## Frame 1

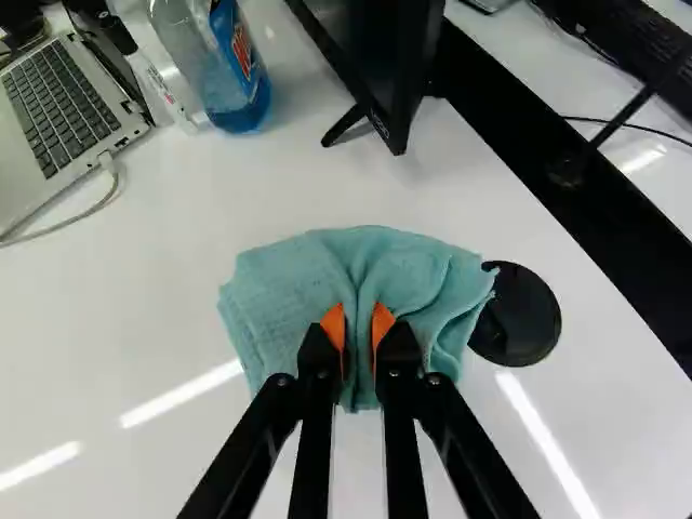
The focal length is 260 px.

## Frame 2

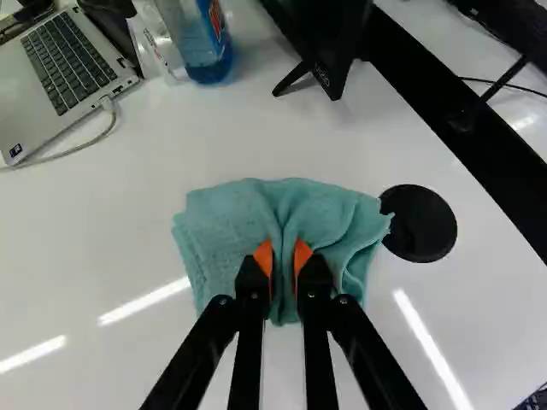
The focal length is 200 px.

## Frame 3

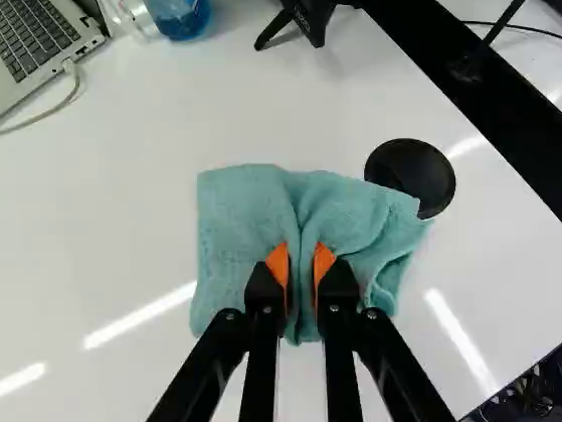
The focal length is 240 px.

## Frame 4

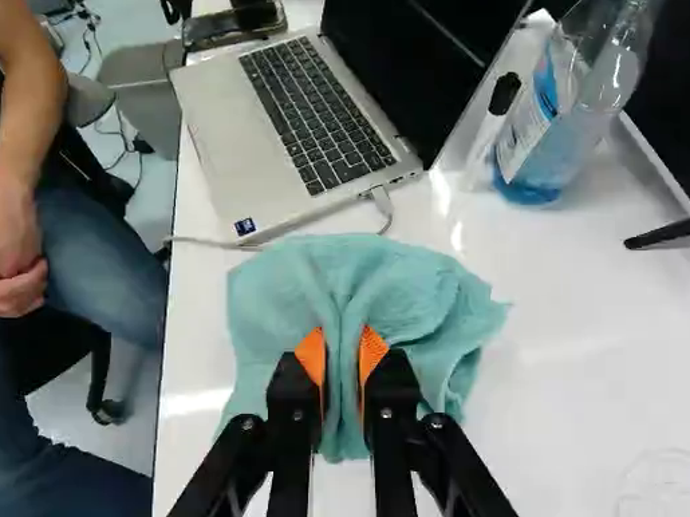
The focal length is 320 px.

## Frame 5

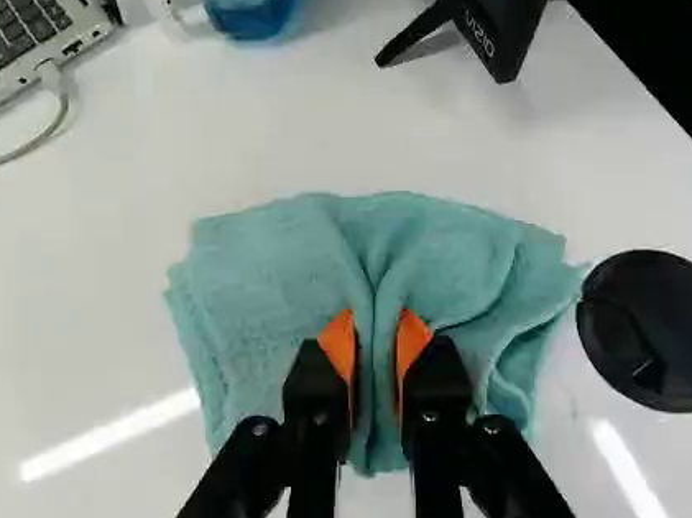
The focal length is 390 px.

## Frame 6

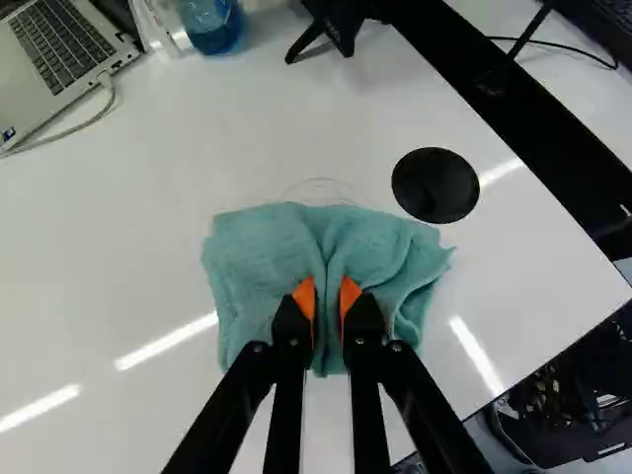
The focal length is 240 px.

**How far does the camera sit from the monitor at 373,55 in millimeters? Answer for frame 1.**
186

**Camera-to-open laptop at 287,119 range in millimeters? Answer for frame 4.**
395

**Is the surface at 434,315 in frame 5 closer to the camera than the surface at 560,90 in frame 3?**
yes

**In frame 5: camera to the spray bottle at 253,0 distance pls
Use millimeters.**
271

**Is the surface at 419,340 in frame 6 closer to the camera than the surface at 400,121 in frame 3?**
yes

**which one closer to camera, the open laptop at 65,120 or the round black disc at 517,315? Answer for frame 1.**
round black disc

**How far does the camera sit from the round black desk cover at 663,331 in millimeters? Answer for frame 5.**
201

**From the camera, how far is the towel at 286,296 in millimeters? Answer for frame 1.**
200

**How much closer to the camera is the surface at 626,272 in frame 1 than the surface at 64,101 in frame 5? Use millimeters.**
67

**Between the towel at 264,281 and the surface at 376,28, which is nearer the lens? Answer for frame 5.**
towel at 264,281

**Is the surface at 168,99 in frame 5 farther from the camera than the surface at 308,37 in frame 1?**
no

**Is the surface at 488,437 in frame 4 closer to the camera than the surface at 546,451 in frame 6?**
yes

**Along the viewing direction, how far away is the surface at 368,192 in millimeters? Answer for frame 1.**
261

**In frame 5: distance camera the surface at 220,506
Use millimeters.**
102

